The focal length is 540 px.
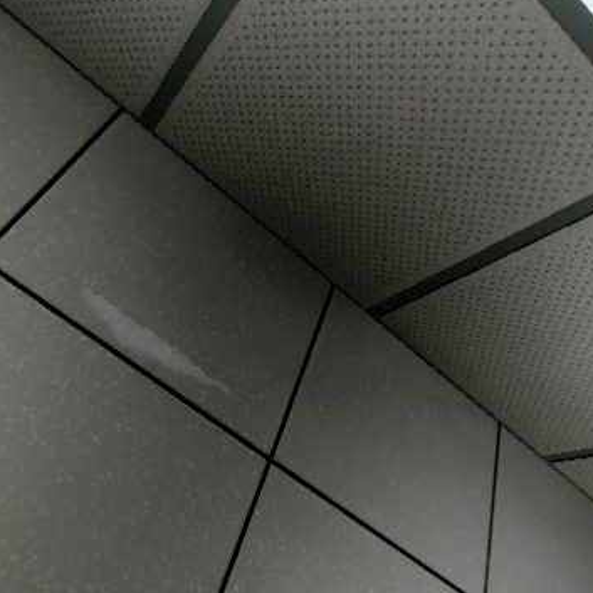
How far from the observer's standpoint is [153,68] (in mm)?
1503

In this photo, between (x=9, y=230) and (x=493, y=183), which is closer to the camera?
(x=9, y=230)

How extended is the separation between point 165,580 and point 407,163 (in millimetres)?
1211

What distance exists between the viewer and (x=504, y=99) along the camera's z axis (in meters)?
1.32

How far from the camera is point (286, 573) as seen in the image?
1.39 metres

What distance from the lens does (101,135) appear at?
156cm

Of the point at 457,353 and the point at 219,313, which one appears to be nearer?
the point at 219,313

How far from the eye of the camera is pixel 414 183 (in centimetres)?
154

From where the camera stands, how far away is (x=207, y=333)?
1.53 m

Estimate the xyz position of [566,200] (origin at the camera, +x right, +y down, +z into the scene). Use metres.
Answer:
(0.67, -0.24, 1.45)

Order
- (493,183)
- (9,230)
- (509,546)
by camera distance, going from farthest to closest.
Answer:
(509,546)
(493,183)
(9,230)

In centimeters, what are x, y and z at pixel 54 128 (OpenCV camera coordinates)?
(-69, -48, 147)

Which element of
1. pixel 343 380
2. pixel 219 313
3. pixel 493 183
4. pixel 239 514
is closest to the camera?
pixel 239 514

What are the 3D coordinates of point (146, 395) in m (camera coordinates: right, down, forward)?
(-0.39, 0.26, 1.34)

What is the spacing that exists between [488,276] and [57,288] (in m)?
1.24

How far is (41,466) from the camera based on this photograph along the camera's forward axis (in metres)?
1.12

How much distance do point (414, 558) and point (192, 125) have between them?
4.87 ft

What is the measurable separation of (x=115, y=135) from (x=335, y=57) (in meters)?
0.70

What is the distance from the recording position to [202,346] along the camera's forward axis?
1.50m

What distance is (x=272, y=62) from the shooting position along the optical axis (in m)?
1.40

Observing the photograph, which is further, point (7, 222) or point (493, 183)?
point (493, 183)

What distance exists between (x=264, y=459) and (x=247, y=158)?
89cm

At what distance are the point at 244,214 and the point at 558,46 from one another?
971mm
